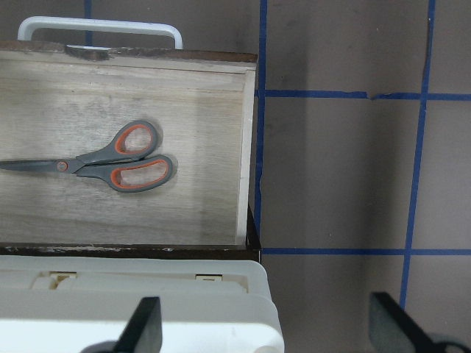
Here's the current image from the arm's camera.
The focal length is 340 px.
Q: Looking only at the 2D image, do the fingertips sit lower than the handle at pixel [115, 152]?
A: yes
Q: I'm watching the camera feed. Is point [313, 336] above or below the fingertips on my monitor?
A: below
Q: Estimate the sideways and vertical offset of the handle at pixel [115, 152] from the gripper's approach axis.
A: 14.8 cm left; 6.3 cm up
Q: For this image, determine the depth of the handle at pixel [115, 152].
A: 37.6 cm
